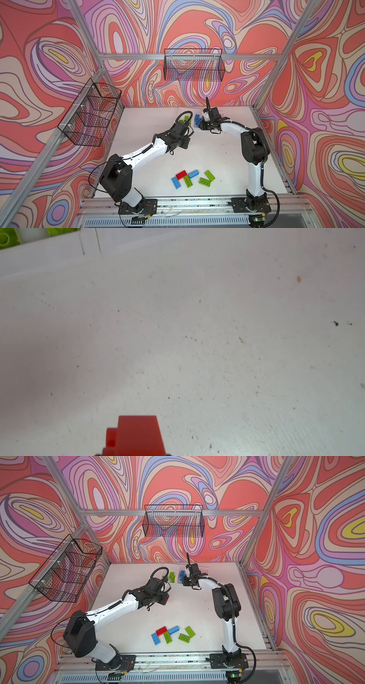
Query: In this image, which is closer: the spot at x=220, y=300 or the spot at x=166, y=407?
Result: The spot at x=166, y=407.
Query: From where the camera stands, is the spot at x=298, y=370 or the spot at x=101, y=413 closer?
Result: The spot at x=101, y=413.
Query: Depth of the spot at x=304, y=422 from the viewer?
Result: 11.0 in.
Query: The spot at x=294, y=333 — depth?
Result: 11.7 in.
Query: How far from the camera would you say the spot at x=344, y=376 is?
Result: 12.0 in.
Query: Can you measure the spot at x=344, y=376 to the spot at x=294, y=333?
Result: 2.9 in.
